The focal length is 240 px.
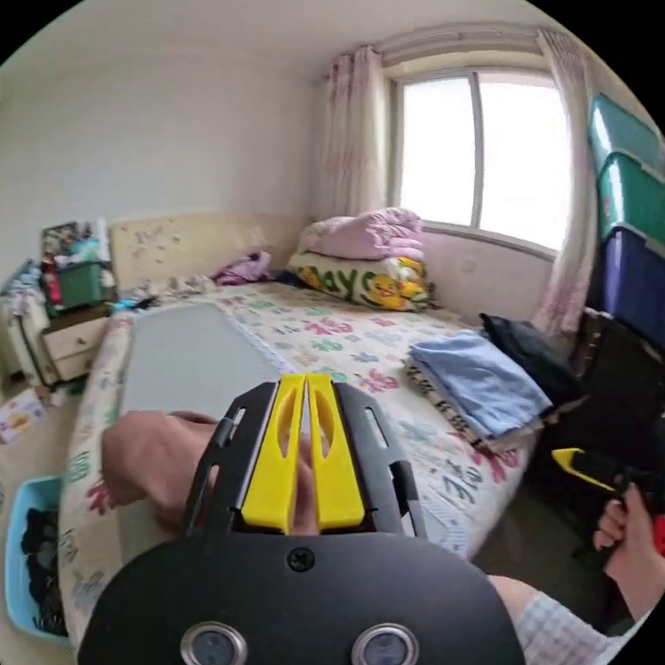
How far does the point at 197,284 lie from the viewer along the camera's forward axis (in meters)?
1.581

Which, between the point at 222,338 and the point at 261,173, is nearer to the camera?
the point at 222,338

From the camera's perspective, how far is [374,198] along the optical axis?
1.922m

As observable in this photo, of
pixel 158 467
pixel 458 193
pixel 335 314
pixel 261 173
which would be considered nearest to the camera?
pixel 158 467

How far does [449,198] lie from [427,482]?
6.849 ft

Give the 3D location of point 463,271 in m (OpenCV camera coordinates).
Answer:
(0.942, -0.459, 1.611)

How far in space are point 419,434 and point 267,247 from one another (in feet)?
7.226

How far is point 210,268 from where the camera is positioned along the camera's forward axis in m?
1.931

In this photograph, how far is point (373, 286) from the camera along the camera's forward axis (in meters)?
1.410

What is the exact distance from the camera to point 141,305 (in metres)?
1.267

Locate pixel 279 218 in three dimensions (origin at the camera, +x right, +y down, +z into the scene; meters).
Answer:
(-0.504, -1.150, 2.275)

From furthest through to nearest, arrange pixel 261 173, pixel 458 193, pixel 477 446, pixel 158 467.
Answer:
pixel 261 173 > pixel 458 193 > pixel 477 446 > pixel 158 467

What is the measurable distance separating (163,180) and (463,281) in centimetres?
249.5

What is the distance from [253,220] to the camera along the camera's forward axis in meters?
2.118

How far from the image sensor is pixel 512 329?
2.604 feet

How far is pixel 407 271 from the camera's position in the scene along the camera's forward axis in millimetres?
1435

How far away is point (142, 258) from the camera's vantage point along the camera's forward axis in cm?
156.0

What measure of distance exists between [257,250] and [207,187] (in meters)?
0.761

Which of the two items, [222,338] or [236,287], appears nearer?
[222,338]

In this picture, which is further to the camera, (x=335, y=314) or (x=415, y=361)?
(x=335, y=314)

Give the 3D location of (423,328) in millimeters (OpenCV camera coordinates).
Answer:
(487, -32, 1260)

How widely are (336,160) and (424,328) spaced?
179.0 centimetres

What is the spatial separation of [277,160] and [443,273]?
188.1cm
